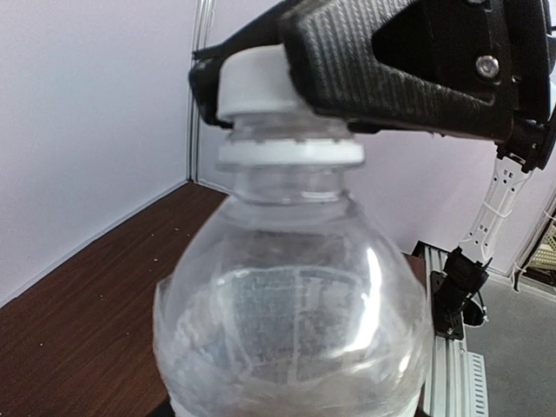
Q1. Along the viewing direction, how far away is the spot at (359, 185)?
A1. About 736 mm.

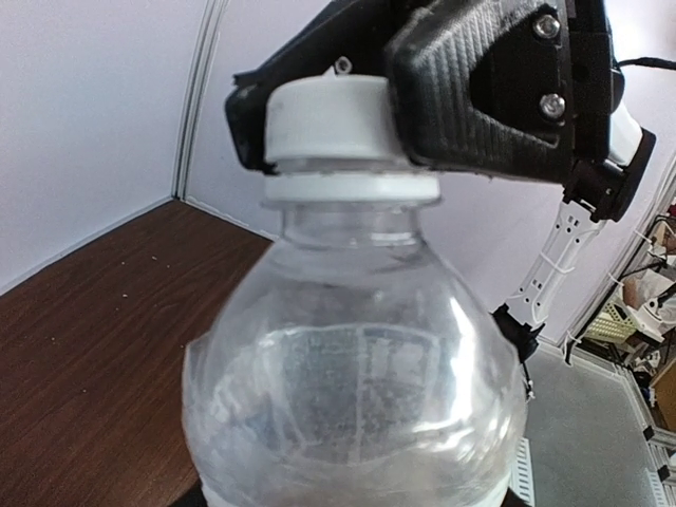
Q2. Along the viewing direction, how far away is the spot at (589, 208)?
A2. About 379 mm.

